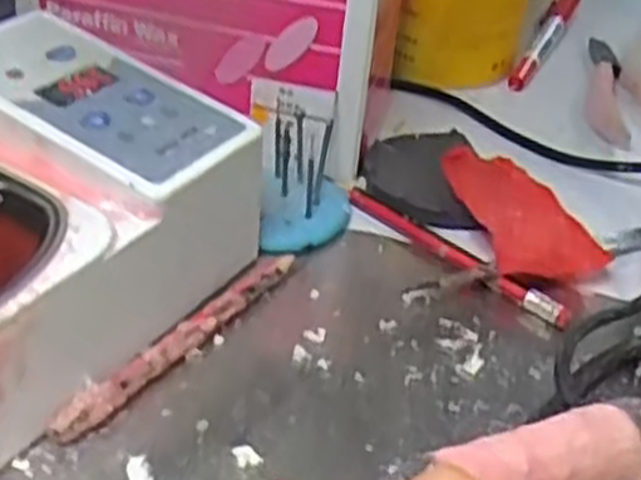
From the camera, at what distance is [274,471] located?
286 millimetres

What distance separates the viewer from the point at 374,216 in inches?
15.72

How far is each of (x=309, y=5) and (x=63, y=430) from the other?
18.5 cm

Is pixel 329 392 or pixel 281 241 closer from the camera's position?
pixel 329 392

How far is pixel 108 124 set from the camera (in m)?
0.323

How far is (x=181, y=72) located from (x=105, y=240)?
13.5 cm

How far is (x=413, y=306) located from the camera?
35.2 centimetres

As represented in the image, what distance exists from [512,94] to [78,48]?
23.9 centimetres

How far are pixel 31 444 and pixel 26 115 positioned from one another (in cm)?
10.6

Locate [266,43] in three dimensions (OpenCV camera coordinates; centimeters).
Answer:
(-2.2, -7.9, 38.7)

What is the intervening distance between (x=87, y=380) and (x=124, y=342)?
18 millimetres

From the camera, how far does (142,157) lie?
311 mm

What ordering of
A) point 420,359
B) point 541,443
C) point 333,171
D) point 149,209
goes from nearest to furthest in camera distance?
point 541,443, point 149,209, point 420,359, point 333,171

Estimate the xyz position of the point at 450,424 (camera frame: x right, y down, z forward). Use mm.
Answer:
(42, 60, 310)

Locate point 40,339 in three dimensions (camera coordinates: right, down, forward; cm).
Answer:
(-7.9, 2.8, 27.1)

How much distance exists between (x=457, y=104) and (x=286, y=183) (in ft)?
0.414

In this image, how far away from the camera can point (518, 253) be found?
0.367 m

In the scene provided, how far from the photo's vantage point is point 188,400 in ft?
1.008

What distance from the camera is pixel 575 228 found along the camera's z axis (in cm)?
39.2

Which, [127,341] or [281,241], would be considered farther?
[281,241]

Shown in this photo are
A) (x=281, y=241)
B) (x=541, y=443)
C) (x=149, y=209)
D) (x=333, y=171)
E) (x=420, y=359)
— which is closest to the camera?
(x=541, y=443)

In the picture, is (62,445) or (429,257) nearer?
(62,445)

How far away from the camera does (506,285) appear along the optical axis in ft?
1.191
